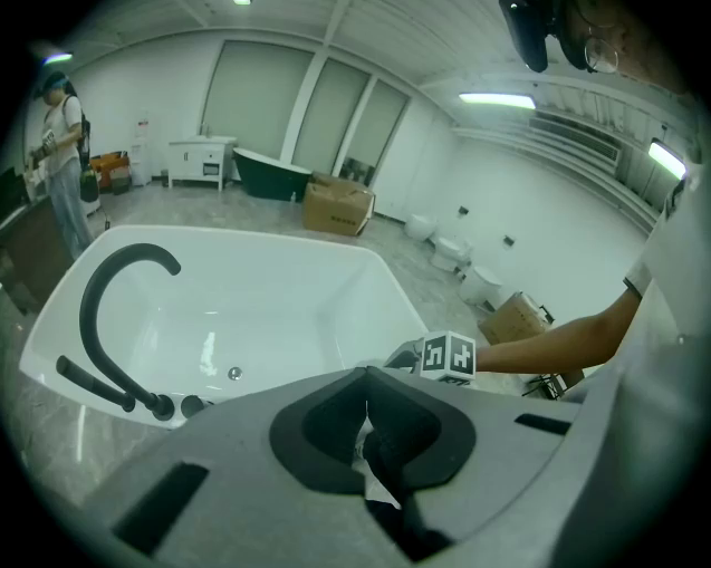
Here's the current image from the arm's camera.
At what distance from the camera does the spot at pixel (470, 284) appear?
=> 2.21 m
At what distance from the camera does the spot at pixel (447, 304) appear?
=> 2.05 m
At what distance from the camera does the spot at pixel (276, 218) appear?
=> 2.11 m
